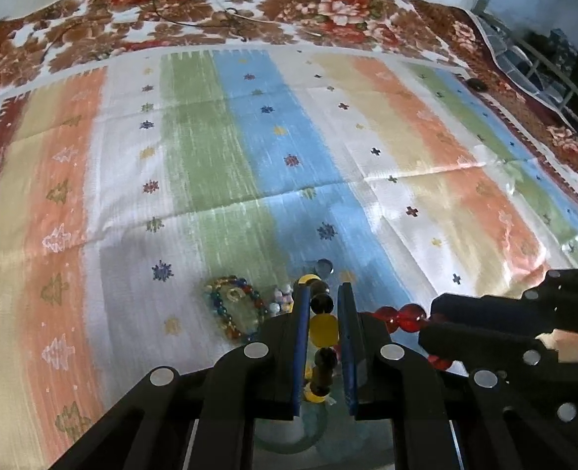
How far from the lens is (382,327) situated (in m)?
0.091

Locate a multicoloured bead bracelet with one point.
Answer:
(234, 306)

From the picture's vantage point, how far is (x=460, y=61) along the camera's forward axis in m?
0.843

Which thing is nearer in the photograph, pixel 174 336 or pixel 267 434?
pixel 267 434

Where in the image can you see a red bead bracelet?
(404, 314)

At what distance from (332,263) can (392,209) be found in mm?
129

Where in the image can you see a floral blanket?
(328, 8)

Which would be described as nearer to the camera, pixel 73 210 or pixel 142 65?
pixel 73 210

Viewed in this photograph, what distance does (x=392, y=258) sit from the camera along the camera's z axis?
1.151 ft

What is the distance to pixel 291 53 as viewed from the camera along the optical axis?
1.945 ft

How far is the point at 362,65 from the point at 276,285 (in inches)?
22.97

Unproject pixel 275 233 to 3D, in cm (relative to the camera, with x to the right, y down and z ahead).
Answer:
(-1.5, -0.2, 34.5)

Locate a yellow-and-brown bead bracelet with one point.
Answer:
(324, 329)

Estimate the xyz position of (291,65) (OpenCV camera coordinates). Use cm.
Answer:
(-0.1, -35.0, 56.1)

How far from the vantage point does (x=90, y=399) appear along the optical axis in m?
0.204

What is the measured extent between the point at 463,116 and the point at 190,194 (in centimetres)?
64.5

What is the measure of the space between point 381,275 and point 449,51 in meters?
1.014

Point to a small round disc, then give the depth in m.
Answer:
(324, 266), 0.331 m

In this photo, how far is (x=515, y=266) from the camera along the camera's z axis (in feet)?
1.230

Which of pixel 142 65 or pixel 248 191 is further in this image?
pixel 142 65

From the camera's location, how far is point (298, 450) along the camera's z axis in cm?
22.1

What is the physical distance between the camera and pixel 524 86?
2.787 ft

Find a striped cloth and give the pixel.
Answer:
(129,201)
